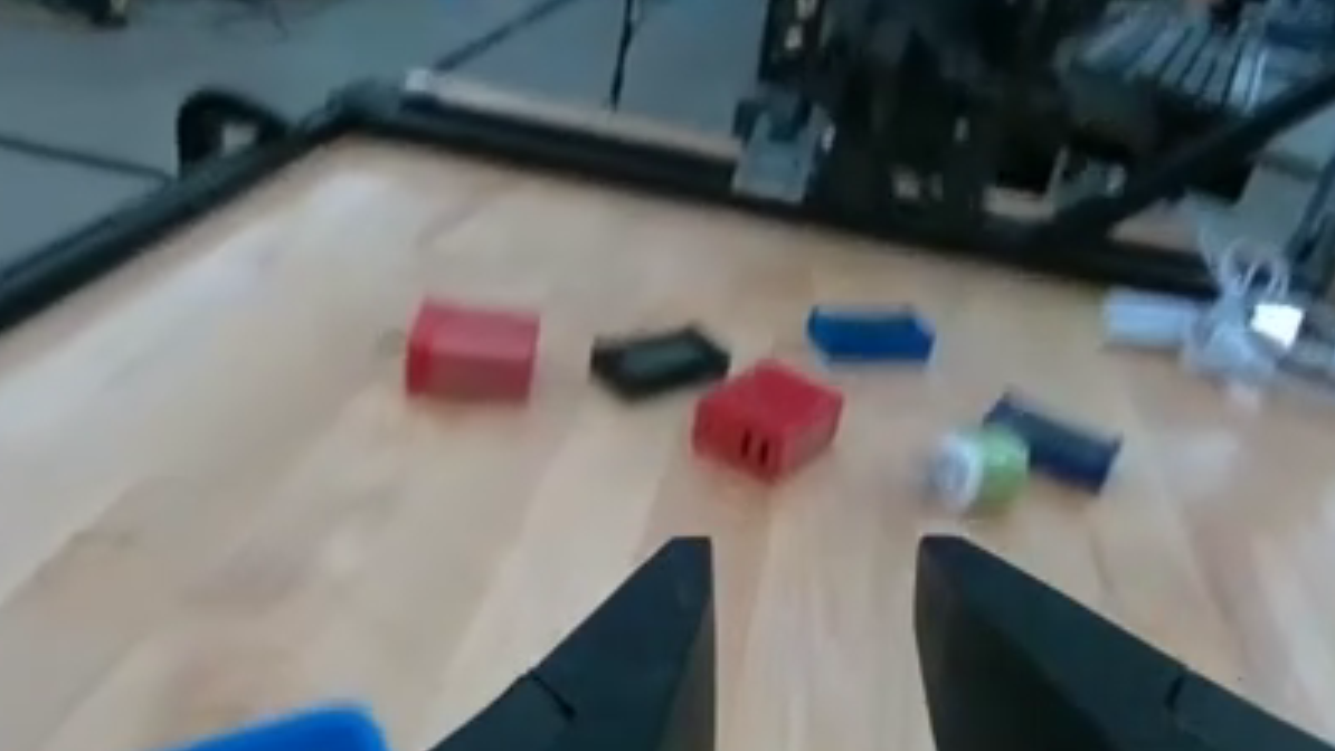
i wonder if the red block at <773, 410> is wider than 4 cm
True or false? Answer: true
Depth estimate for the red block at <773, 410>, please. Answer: about 48.0 cm
